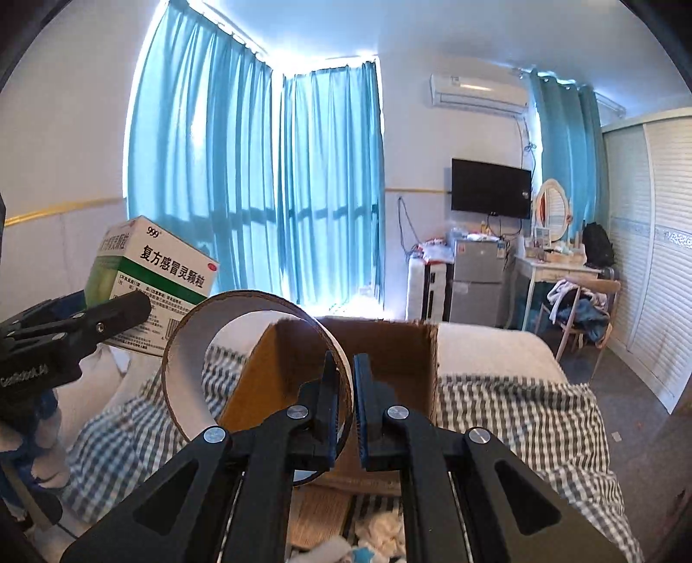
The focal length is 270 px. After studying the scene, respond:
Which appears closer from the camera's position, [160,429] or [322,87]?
[160,429]

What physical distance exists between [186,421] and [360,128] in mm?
2329

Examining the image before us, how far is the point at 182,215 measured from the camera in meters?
1.111

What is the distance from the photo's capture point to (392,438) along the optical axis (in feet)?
0.233

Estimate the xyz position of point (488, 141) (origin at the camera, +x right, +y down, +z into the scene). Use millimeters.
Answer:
(1128, -1190, 1672)

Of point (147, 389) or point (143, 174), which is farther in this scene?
point (143, 174)

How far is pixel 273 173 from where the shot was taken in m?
2.029

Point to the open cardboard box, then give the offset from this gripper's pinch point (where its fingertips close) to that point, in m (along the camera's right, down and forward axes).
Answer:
(404, 361), offset (0.092, 0.079, 0.287)

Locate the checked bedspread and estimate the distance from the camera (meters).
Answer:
[519,412], 0.346 meters

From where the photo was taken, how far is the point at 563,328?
1.187 m

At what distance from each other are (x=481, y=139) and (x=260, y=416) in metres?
2.268

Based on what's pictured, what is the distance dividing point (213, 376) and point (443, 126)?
2.200 meters

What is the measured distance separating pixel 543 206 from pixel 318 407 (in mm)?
2349

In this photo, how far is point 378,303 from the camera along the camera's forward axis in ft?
7.158

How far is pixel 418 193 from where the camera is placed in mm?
1955

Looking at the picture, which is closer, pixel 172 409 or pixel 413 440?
pixel 413 440

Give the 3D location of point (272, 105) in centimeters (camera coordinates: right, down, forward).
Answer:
(-63.4, -157.1, 180.2)

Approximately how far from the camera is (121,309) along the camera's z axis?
0.106 m

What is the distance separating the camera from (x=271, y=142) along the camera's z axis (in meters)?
1.914

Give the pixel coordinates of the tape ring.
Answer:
[255, 360]
